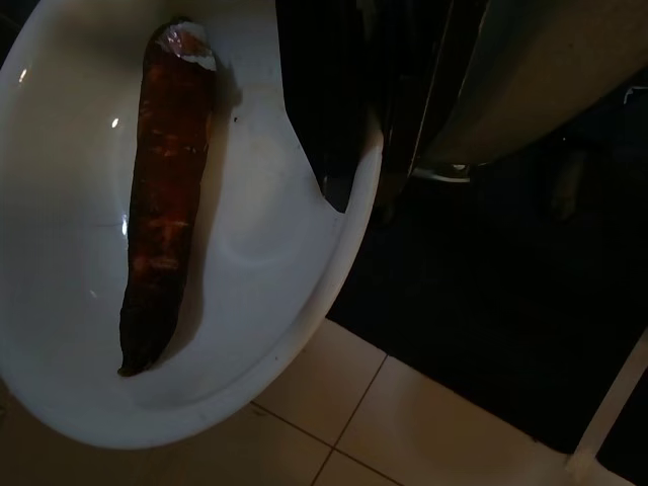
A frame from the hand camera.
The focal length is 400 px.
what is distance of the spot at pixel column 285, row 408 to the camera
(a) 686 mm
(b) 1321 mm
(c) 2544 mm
a
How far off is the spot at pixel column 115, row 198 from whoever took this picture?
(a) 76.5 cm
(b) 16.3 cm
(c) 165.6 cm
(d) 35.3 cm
b
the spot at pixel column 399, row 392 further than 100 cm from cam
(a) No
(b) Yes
a
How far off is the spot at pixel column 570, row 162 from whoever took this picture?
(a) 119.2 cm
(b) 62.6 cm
b
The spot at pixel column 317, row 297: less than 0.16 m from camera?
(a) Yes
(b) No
a
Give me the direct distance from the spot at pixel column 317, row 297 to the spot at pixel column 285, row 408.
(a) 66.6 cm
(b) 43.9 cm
a
